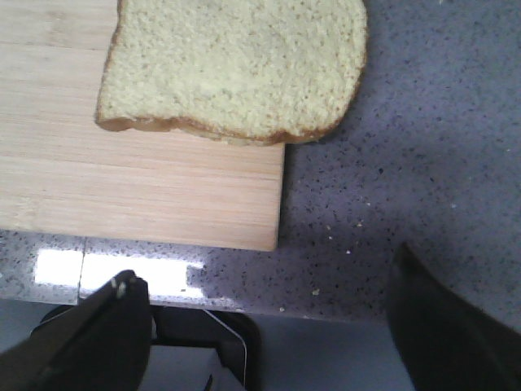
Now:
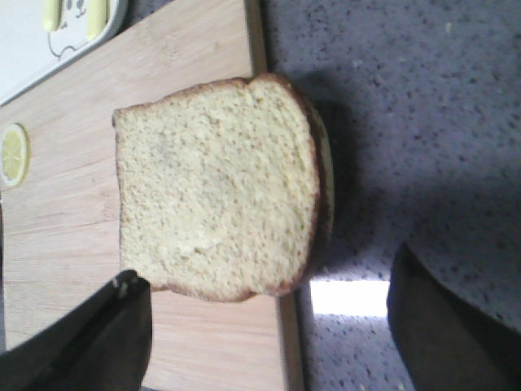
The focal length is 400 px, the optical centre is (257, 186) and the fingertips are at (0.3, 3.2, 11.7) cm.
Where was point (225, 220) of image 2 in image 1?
[270, 70]
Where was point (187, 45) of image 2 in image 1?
out of view
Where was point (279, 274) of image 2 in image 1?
[316, 122]
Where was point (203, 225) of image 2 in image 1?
[242, 69]
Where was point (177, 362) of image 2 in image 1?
[143, 204]
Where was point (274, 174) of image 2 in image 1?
[329, 44]
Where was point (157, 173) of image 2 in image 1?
[187, 9]
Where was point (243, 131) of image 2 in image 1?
[306, 2]
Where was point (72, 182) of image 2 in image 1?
out of view
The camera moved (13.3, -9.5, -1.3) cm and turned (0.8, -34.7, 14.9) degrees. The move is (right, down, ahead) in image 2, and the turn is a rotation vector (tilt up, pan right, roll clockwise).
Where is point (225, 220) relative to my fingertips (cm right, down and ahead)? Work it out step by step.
In image 1: (270, 70)
Lens distortion: small
Without the rotation = (270, 70) rotated by (-0.8, 34.7, -14.9) degrees = (508, 17)
Parallax in x = 508 - 225 = 283 px
Pixels from centre = 508 - 257 = 251 px
Depth = (focal length × move right - pixels from centre × move ahead) / parallax = (400 × 13.3 - 251 × (-1.3)) / 283 = (5320 - (-326.3)) / 283 = 5646.3 / 283 = 20.0 cm
Right of the camera = (x - centre x) × depth / focal length = (225 - 257) × 20.0 / 400 = -1.6 cm
Down from the camera = (y - centre y) × depth / focal length = (220 - 186) × 20.0 / 400 = 1.7 cm
From the fingertips = (right, down, depth) - fingertips = (-1.6, 1.7, 20.0) - (0.3, 3.2, 11.7) = (-1.9, -1.5, 8.3) cm
Is that point where the fingertips would close? no
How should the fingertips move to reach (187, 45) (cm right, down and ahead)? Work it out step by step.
In image 1: out of view, so can't triangulate
Depth ≈ 24.9 cm
Right of the camera = (x - centre x) × depth / focal length = (187 - 257) × 24.9 / 400 = -4.4 cm
Down from the camera = (y - centre y) × depth / focal length = (45 - 186) × 24.9 / 400 = -8.8 cm
From the fingertips = (right, down, depth) - fingertips = (-4.4, -8.8, 24.9) - (0.3, 3.2, 11.7) = (-4.7, -12.0, 13.2) cm
Is that point where the fingertips would close? no
